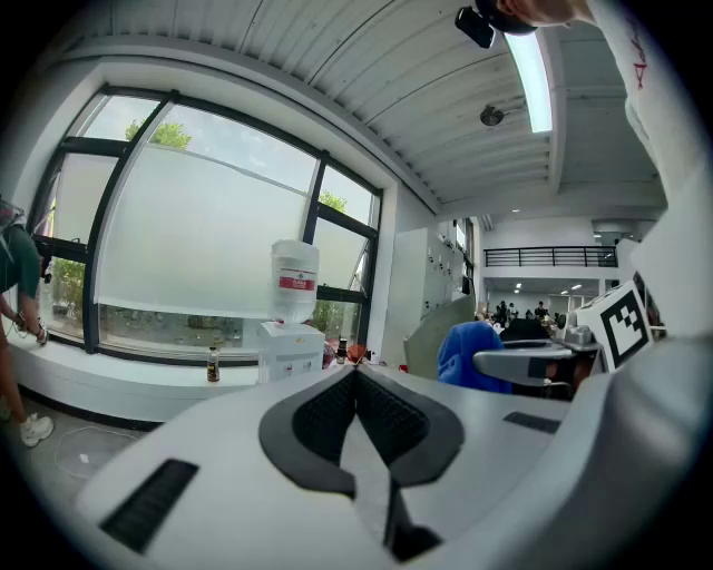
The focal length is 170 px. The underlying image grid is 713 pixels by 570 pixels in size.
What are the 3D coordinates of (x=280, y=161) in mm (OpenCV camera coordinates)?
(-733, -1186, 1337)

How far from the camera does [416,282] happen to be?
1631 millimetres

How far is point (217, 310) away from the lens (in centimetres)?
108.5

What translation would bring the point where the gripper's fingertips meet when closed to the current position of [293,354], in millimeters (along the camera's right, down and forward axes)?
(-321, 301, 670)

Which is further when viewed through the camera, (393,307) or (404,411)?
(393,307)

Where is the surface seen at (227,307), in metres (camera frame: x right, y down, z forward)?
(-1.011, 0.187, 1.136)

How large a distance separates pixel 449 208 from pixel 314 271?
9.619ft

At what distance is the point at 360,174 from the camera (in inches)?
76.01

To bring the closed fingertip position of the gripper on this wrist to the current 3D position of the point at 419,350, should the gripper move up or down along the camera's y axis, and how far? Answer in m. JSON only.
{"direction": "down", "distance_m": 0.409}

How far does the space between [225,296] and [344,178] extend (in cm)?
181.8

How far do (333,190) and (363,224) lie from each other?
53.2 cm

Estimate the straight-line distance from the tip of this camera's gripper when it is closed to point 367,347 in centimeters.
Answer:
199.3

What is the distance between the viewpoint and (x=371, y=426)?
84 mm

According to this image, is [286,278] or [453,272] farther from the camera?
[453,272]

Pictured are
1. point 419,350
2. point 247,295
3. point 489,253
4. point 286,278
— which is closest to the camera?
point 286,278

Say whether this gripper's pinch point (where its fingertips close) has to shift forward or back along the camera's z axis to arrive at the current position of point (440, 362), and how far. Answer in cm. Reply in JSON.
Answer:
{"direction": "forward", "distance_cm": 6.9}

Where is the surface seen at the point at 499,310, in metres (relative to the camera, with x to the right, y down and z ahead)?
(5.774, 1.044, 5.530)

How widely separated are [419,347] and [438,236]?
131.4 centimetres

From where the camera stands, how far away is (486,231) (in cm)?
629.5

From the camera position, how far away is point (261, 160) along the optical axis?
1.216 metres

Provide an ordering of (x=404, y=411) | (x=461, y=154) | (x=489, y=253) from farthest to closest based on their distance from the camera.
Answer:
(x=489, y=253)
(x=461, y=154)
(x=404, y=411)

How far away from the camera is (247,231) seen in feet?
3.985

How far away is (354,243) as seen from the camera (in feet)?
6.651

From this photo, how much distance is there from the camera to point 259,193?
4.083 ft

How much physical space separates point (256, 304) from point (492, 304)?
8.257 m

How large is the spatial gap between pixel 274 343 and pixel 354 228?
157.7cm

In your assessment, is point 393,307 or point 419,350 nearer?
point 419,350
